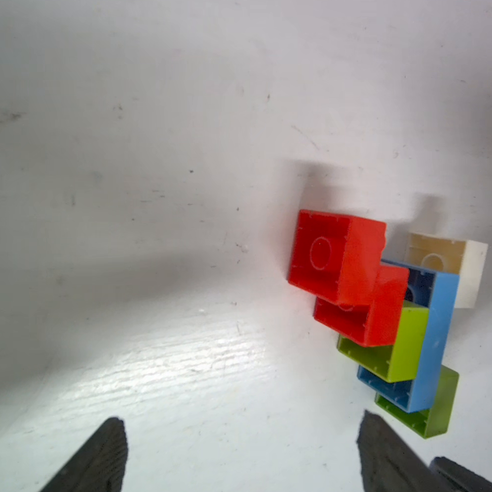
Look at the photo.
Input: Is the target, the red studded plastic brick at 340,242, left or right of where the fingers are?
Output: right
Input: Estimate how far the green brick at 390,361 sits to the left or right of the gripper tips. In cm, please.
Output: 6.3 right
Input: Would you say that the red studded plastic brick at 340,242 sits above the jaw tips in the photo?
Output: yes
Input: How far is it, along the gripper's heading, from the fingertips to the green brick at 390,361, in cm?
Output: 4.5
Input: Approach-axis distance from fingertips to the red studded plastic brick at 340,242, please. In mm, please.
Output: 50
